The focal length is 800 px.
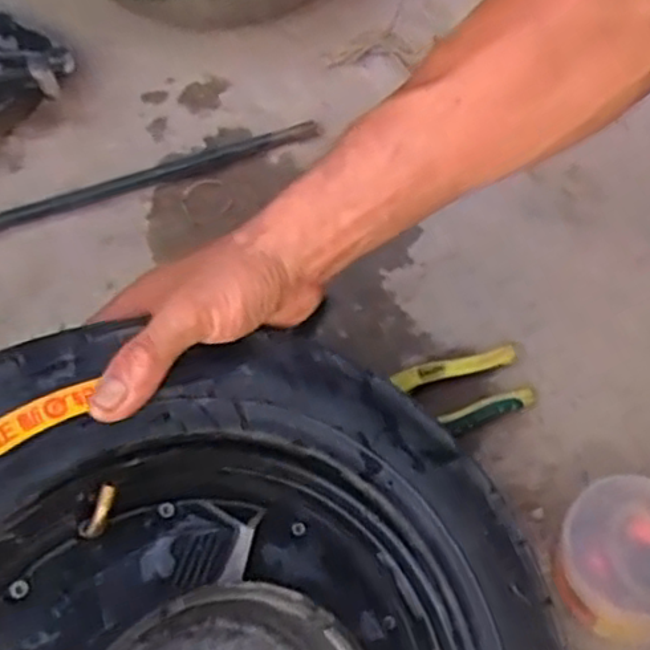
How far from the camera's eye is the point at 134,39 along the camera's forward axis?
0.806m

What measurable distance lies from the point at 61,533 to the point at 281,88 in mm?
489

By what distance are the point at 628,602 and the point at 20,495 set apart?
32.5 centimetres

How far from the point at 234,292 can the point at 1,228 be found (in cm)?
36.3

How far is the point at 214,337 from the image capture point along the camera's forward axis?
41.1 centimetres

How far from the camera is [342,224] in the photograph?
1.394 ft

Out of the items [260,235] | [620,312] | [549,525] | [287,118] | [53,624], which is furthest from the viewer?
[287,118]

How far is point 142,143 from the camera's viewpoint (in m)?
0.740

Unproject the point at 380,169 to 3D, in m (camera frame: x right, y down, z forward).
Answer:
(0.028, -0.081, 0.409)

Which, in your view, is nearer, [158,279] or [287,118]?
[158,279]

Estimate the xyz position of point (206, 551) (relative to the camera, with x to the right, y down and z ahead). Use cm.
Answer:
(-5.3, 10.4, 39.8)

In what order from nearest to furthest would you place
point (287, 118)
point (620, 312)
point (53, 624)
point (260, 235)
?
point (53, 624), point (260, 235), point (620, 312), point (287, 118)

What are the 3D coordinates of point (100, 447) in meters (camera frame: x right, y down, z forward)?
(-0.100, 0.054, 0.388)

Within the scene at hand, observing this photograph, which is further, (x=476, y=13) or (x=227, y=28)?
(x=227, y=28)

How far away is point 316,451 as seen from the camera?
1.427ft

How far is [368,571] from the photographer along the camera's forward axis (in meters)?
0.442

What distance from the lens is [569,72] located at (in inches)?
14.56

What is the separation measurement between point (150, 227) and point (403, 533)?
370mm

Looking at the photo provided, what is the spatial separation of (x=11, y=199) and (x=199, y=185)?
0.154 m

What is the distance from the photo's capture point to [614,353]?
0.597 m

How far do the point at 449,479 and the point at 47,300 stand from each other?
1.238 feet

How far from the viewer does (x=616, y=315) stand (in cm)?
61.0

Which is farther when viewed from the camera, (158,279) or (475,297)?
(475,297)
